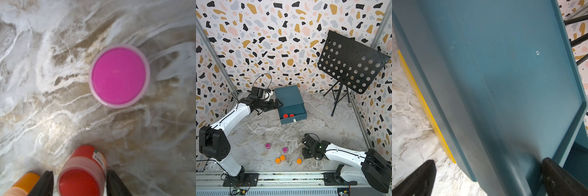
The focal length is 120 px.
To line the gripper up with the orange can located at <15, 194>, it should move 57 mm to the left and 24 mm down.
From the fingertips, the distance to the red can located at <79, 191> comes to 14 mm.
